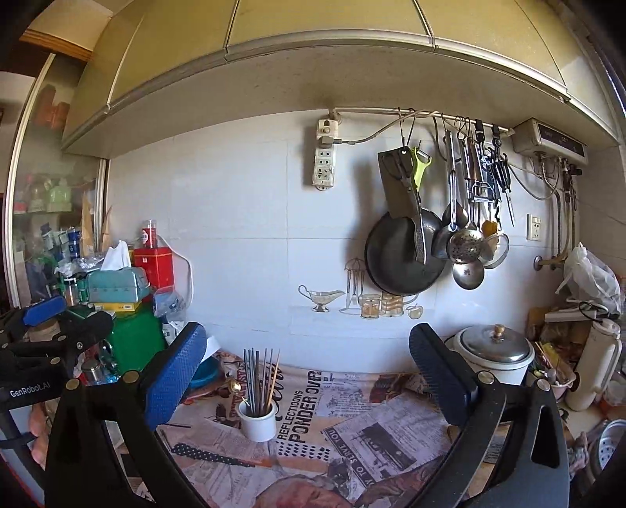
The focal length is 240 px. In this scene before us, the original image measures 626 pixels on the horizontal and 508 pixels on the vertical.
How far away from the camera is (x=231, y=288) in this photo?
0.735 meters

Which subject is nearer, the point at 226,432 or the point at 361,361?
the point at 226,432

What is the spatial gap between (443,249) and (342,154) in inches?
14.65

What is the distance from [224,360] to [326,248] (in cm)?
48.6

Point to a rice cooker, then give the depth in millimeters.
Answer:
[493,352], 418 millimeters

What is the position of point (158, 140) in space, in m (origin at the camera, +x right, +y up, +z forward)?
(-0.563, 0.452, 0.716)

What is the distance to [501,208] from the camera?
0.489 metres

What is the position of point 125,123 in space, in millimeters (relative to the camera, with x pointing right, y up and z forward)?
(-566, 424, 509)

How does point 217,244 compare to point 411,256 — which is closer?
point 411,256

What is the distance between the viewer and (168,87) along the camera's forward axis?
15.58 inches

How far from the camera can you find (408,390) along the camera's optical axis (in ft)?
2.077

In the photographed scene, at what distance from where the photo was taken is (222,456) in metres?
0.384

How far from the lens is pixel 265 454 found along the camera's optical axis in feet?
1.340

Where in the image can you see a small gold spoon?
(235,386)

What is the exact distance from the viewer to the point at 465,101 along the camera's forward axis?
1.393 ft

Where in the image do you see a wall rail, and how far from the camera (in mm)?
[450,117], 481 mm

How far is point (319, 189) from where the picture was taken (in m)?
0.648

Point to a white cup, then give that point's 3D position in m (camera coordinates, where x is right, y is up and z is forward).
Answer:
(257, 424), at (-0.106, -0.367, 0.434)

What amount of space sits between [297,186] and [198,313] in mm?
541

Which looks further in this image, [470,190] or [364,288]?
[364,288]

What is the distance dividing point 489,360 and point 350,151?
654mm
